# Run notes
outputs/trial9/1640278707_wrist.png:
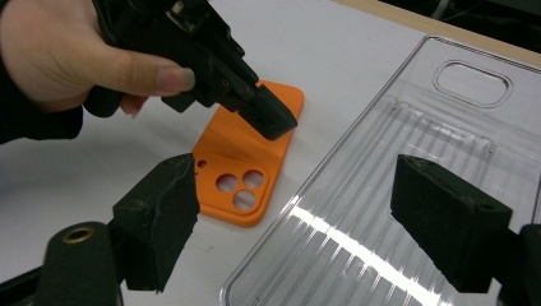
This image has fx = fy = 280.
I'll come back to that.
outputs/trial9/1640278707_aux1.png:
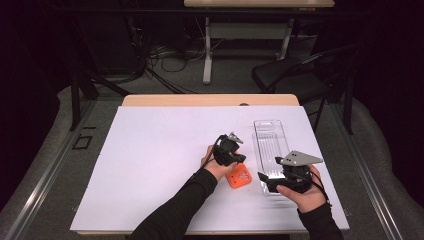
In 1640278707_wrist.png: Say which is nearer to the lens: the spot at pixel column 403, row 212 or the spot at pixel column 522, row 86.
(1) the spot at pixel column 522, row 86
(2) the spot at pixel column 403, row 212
(2)
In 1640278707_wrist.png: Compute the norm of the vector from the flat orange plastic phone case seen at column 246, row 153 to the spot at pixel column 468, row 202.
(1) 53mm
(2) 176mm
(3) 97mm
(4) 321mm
(2)
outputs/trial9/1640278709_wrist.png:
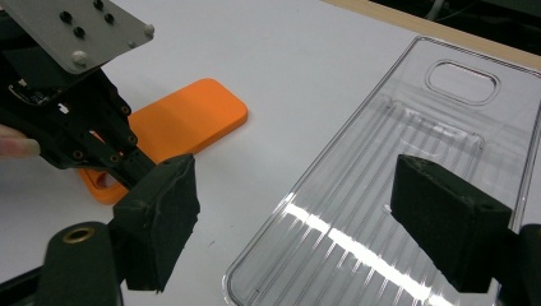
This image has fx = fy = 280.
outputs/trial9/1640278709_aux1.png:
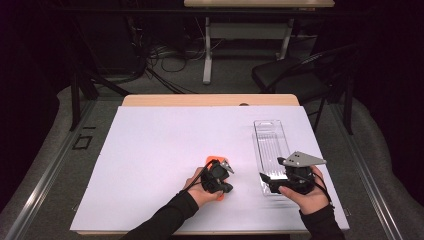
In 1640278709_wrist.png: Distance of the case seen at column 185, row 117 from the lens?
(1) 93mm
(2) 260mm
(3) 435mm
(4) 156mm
(2)
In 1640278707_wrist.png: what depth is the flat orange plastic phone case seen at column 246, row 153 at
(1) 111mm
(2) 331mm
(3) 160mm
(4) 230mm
(4)
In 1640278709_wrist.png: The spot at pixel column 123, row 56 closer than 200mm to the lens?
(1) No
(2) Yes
(1)
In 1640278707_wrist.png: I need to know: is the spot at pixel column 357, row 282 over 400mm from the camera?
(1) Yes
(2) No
(2)
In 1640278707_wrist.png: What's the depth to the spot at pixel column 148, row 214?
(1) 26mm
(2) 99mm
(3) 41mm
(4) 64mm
(4)
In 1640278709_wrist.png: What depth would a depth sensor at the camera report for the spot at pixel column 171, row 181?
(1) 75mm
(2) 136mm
(1)
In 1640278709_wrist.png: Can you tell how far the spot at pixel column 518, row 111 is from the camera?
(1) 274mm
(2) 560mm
(1)
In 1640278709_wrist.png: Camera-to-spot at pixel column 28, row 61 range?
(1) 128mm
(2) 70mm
(1)
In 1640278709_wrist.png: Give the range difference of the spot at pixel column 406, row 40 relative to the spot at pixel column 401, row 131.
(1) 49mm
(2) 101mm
(2)
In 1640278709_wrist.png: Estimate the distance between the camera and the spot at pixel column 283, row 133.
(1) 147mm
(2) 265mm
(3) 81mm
(2)
